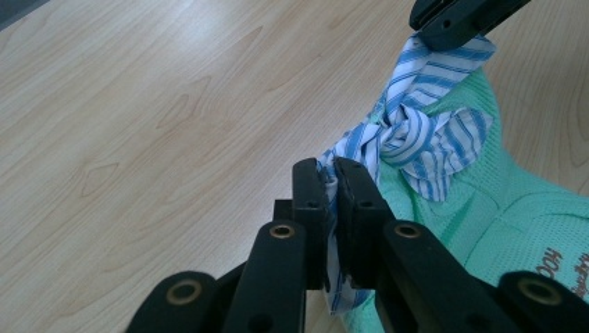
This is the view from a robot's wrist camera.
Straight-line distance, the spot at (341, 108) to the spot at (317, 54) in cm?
6.0 centimetres
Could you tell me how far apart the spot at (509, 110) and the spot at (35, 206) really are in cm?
35.6 centimetres
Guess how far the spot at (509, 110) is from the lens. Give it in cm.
24.1 centimetres
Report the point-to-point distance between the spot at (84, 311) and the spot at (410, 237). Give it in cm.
19.6 centimetres
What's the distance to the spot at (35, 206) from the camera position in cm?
20.0 centimetres
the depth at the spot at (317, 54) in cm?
26.2 centimetres
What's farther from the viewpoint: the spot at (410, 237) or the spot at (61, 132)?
The spot at (61, 132)
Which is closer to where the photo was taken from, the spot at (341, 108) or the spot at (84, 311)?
The spot at (84, 311)
